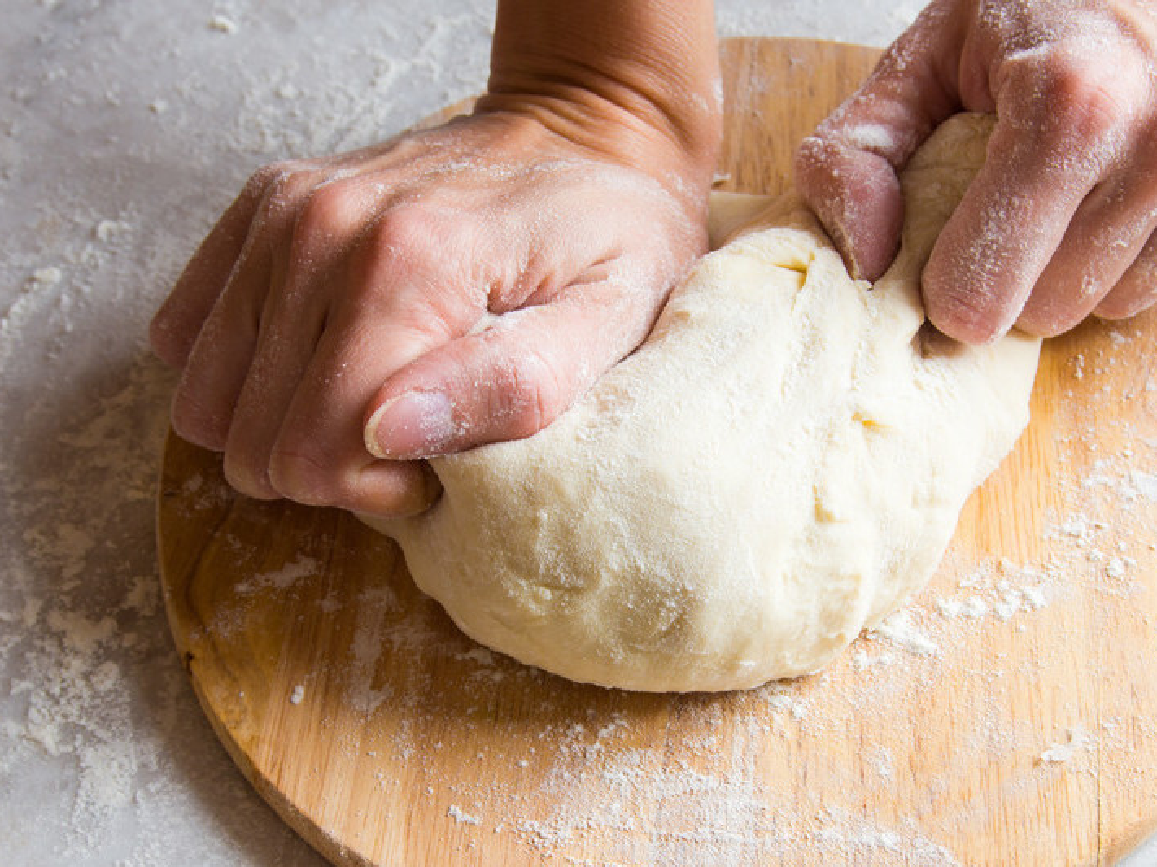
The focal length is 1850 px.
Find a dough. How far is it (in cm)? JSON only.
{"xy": [739, 467], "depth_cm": 45.0}
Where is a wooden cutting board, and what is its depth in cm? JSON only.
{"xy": [843, 755], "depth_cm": 48.1}
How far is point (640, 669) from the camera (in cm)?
46.3
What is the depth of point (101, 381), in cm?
57.2
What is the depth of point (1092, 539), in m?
0.51
